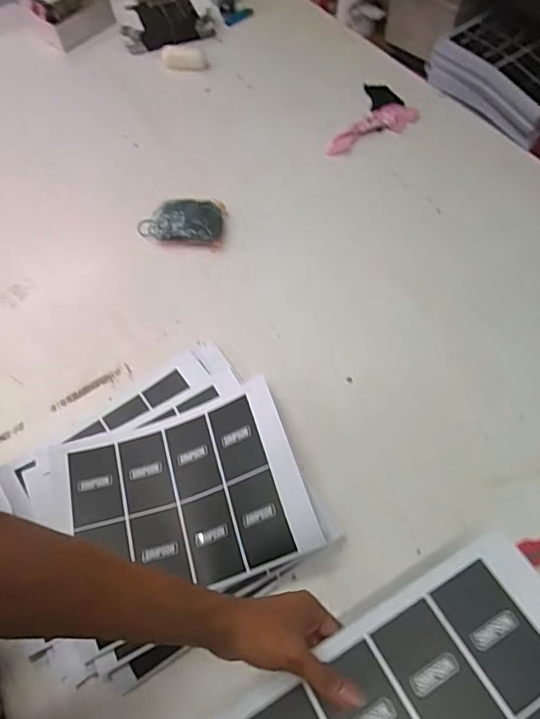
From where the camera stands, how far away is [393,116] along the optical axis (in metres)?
1.06

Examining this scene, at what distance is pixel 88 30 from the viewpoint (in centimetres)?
118.8

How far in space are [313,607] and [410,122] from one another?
972mm

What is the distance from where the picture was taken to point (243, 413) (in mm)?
704

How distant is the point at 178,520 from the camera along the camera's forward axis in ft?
2.17

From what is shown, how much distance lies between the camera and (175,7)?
1.17 m

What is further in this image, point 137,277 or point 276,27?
point 276,27

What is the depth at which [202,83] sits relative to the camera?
3.742 feet

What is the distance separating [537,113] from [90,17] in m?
1.38

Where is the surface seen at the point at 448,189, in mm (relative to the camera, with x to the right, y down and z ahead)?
(339, -325, 951)

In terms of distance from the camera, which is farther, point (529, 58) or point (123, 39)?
point (529, 58)

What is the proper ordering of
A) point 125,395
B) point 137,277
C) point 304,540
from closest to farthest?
point 304,540
point 125,395
point 137,277

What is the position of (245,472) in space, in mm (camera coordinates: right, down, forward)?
(-33, 150, 664)

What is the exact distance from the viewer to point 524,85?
5.272 ft

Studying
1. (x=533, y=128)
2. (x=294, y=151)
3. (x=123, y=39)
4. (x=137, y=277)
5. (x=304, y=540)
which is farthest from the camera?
(x=533, y=128)

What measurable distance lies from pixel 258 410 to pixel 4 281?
1.712 ft

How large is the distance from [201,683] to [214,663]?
2.5cm

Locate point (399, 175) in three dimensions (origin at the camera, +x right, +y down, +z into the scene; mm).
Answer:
(255, -364, 987)

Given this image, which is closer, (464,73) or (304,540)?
(304,540)

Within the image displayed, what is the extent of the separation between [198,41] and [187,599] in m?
1.26

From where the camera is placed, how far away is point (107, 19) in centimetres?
119.3

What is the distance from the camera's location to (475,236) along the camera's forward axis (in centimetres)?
90.8

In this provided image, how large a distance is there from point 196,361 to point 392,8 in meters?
1.77
